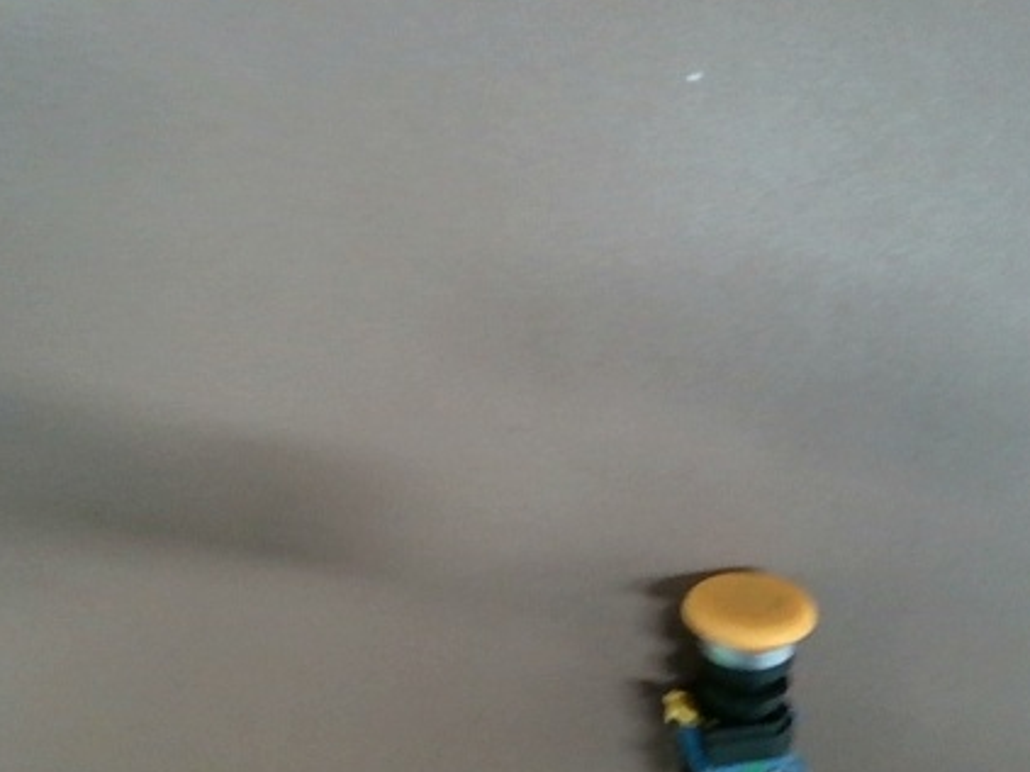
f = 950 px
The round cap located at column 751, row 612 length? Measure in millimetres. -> Approx. 40 mm
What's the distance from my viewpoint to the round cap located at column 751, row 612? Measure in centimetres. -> Approx. 28.2 cm
